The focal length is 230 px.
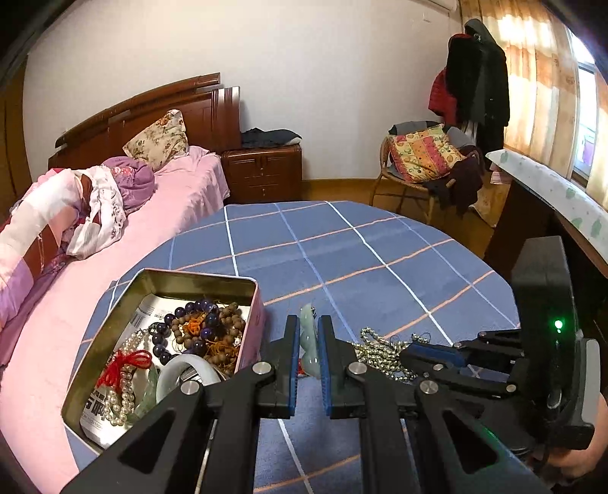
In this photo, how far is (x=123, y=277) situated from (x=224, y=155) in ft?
4.508

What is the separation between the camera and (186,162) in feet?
3.916

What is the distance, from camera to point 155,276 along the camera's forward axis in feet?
0.753

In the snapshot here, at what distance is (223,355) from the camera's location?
17.5 cm

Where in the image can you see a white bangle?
(189, 371)

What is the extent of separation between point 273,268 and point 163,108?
5.671 feet

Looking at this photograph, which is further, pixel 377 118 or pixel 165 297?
pixel 377 118

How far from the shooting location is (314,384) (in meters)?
0.183

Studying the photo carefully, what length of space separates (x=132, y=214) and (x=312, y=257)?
35.09 inches

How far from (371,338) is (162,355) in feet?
0.668

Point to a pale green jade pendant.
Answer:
(309, 342)

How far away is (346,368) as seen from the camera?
3.10 inches

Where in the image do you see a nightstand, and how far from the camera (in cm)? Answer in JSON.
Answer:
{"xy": [262, 171], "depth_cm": 146.8}

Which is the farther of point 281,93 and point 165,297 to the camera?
point 281,93

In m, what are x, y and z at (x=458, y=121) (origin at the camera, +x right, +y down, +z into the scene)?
(1.169, -1.088, 1.272)

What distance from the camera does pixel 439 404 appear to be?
0.181 feet

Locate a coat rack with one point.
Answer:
(479, 79)

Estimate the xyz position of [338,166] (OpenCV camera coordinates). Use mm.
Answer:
(285, -847, 1940)

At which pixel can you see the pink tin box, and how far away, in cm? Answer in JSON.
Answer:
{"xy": [197, 279], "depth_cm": 22.4}

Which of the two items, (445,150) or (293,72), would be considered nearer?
(445,150)

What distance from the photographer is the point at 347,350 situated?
0.300 feet

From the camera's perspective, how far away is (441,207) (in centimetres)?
106.3
